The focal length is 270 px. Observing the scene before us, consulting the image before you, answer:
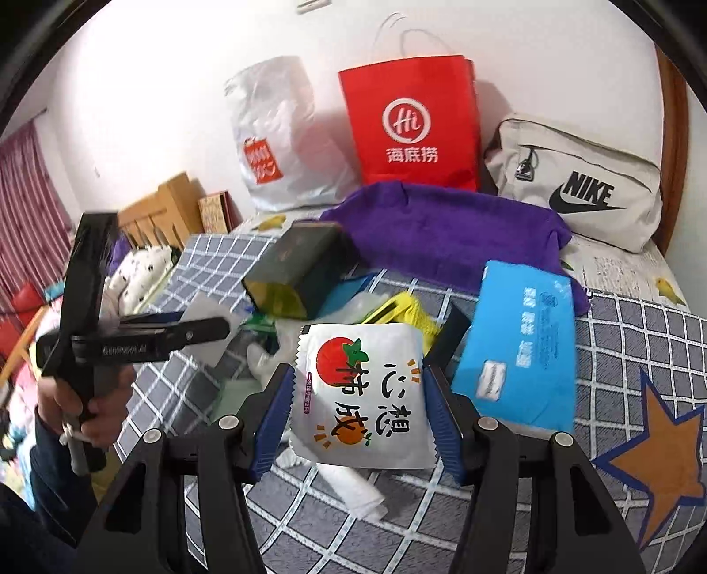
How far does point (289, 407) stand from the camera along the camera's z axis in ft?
0.338

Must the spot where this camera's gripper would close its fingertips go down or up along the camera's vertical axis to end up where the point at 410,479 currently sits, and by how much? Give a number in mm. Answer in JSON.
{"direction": "down", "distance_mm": 91}

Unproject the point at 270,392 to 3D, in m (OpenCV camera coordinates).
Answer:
(-0.032, 0.034, 0.092)

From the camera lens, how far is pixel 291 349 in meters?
0.233

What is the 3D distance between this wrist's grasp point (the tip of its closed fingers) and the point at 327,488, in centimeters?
11.2

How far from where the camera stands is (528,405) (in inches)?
5.11

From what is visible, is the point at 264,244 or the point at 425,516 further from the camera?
the point at 264,244

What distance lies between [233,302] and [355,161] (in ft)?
1.279

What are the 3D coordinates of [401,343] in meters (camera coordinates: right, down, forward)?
(0.018, 0.019, 0.117)

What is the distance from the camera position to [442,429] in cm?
8.5

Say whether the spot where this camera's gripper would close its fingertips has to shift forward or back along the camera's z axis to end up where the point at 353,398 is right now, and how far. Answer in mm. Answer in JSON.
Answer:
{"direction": "back", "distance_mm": 21}

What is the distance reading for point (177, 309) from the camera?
0.368 metres

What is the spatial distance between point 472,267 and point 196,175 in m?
1.007

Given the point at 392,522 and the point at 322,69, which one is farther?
the point at 322,69

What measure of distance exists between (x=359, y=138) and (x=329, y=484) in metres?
0.529

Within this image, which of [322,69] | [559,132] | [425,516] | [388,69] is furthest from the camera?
[322,69]

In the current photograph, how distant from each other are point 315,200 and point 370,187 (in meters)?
0.117

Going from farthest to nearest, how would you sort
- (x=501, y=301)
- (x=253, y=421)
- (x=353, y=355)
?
(x=501, y=301) > (x=353, y=355) > (x=253, y=421)

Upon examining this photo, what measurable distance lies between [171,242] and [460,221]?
123.7 centimetres

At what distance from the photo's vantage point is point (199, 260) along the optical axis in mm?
474

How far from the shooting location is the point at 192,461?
0.059m

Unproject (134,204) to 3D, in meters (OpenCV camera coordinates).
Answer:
(-1.132, -0.483, 0.957)

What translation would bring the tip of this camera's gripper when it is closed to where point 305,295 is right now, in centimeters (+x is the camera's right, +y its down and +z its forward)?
(-5.7, -4.1, 14.7)

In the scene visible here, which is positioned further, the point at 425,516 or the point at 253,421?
the point at 425,516

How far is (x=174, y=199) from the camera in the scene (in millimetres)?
771

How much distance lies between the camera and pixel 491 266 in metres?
0.229

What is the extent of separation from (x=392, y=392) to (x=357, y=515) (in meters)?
0.117
